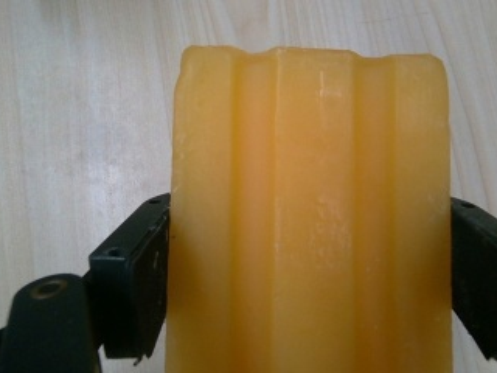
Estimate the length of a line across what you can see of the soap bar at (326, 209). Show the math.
Real size ≈ 6.5 cm
Edges: (171, 209), (448, 209)
Size in pixels = 448 - 171 = 277 px
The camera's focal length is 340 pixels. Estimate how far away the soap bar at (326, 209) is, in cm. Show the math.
Depth = focal length * real size / size in pixels = 340 * 6.5 / 277 = 8.0 cm
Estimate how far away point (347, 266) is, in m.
0.077
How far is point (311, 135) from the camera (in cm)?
7.8
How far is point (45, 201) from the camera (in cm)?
18.8
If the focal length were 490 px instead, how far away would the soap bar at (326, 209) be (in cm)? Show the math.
Depth = focal length * real size / size in pixels = 490 * 6.5 / 277 = 11.5 cm
